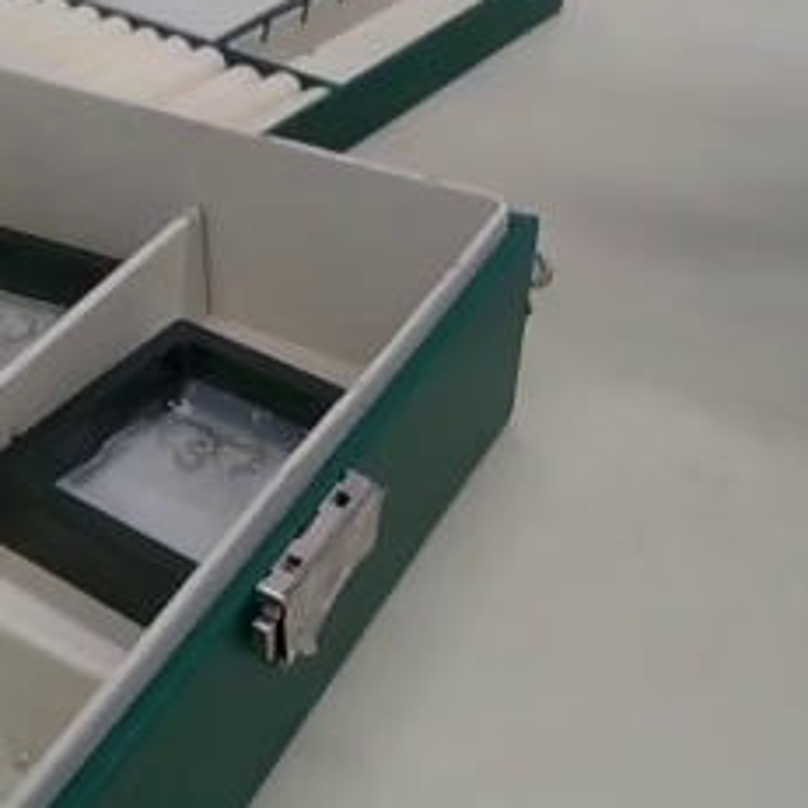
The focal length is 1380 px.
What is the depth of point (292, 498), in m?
0.229
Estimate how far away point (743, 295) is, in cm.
38.1
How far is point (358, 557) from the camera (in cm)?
23.6
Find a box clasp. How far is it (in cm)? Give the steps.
Location: (302, 585)
Endpoints: (267, 656), (362, 477)
Apparent span = √((362 - 267)² + (656 - 477)²) = 203 px
Actual span ≈ 3.3 cm
Depth = focal length × actual span / apparent span = 1380 × 3.3 / 203 = 22.4 cm
